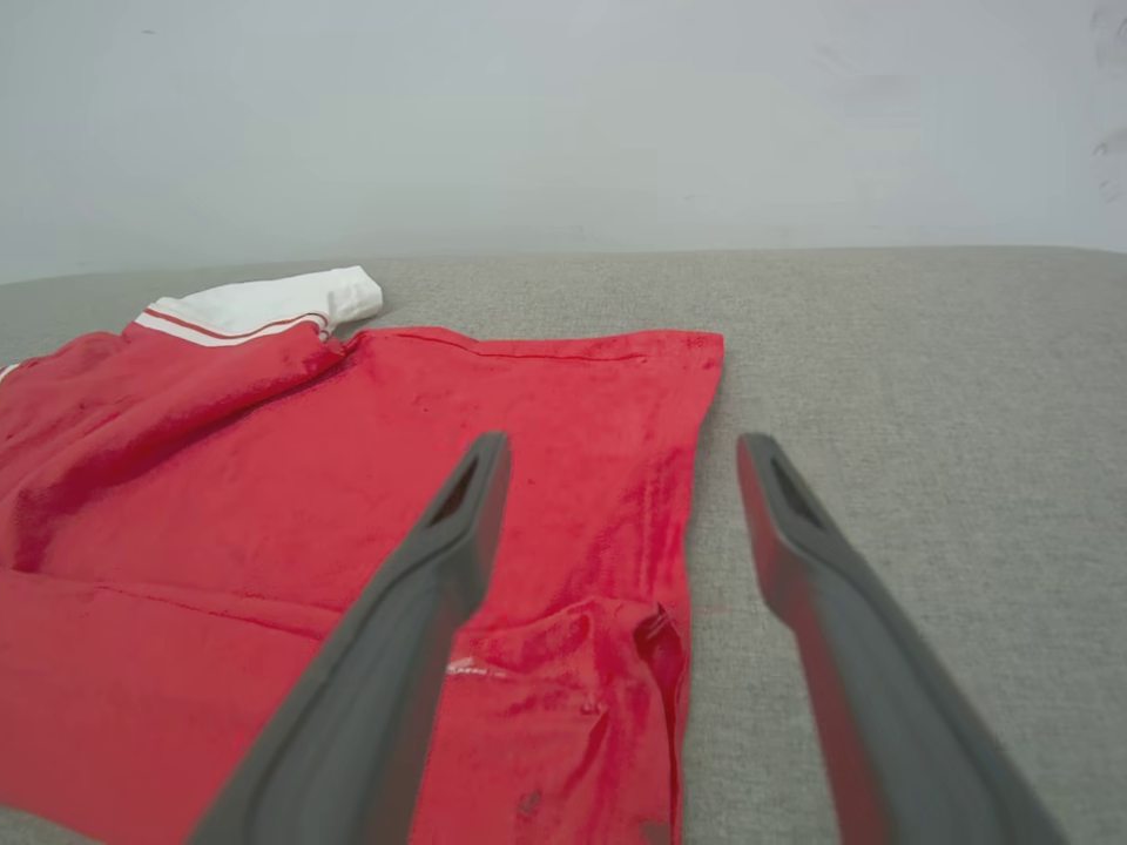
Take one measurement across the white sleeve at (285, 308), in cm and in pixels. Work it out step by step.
True span: about 14.8 cm
Opposite edges: (151, 328), (381, 295)
Span in the image = sqrt((381 - 151)^2 + (328 - 295)^2) = 232 px
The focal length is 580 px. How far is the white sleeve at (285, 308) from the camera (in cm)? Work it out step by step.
Distance from the camera = focal length * true span / span in the image = 580 * 14.8 / 232 = 37.0 cm
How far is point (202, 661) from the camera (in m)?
0.195
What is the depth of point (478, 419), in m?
0.276
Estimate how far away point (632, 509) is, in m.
0.217
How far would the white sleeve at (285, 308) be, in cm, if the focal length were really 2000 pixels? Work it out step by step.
Distance from the camera = focal length * true span / span in the image = 2000 * 14.8 / 232 = 127.6 cm
